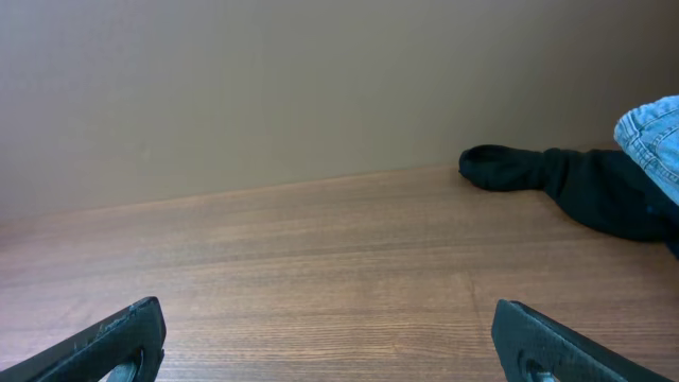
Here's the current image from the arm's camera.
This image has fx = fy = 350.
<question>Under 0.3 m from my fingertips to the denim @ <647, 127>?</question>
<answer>no</answer>
